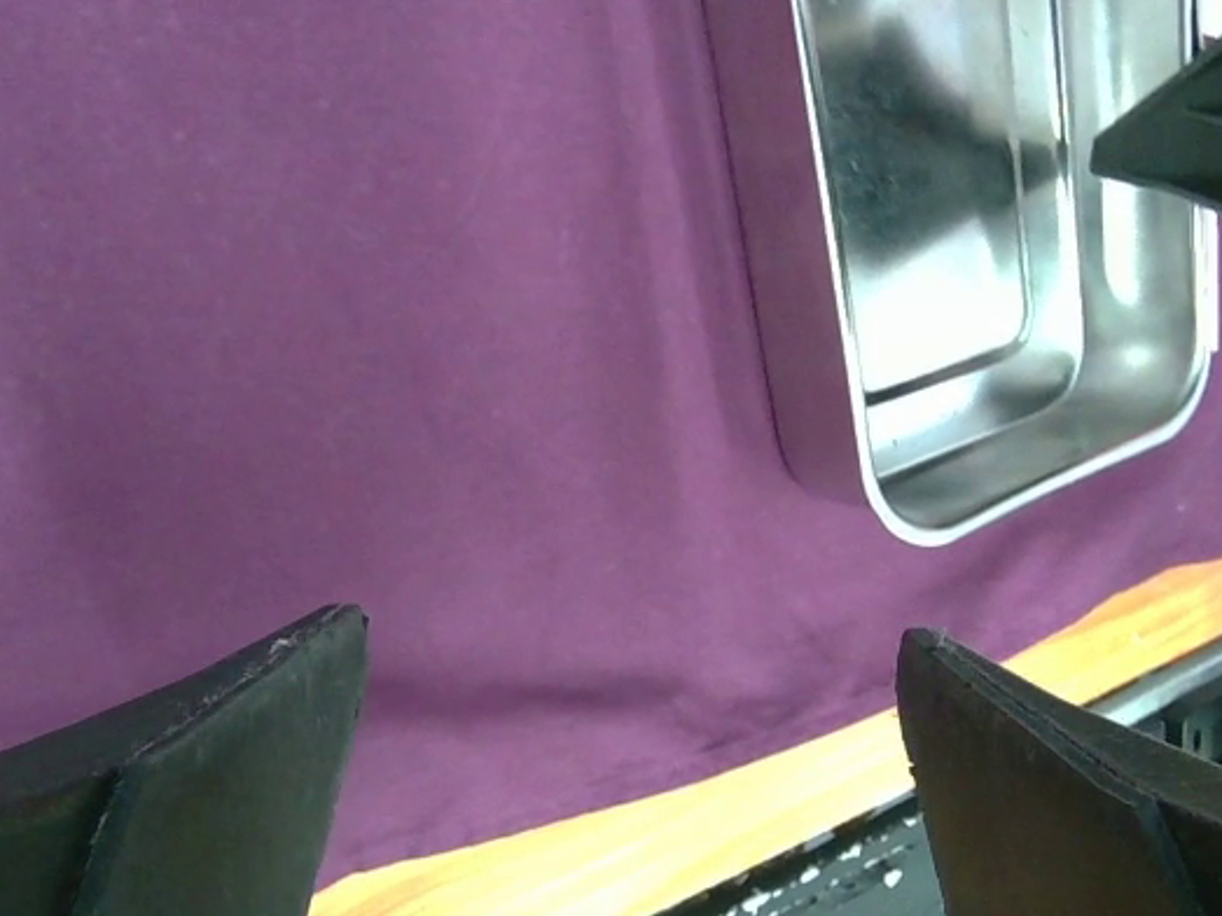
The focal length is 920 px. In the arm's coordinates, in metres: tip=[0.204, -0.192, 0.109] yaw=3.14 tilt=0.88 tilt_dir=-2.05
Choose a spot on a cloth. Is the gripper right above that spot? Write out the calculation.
Cloth: at (302, 281)
Going straight down, the gripper lands at: (450, 551)
Offset right in the image: about -0.035 m
Offset up in the image: about 0.064 m
Image right, in the arm's axes = (cos(yaw), sin(yaw)) = (cos(3.14), sin(3.14)) = (-1.000, 0.002)
Image up, in the arm's axes = (-sin(yaw), cos(yaw)) = (-0.002, -1.000)
Move = offset right * image right + offset up * image up = -0.035 * (-1.000, 0.002) + 0.064 * (-0.002, -1.000) = (0.035, -0.064) m
Goal = tip + move = (0.204, -0.192) + (0.035, -0.064) = (0.239, -0.256) m
Distance to move = sqrt(0.035^2 + (-0.064)^2) = 0.073 m
Lined up (within 0.02 m)? 0.073 >= 0.02, so no
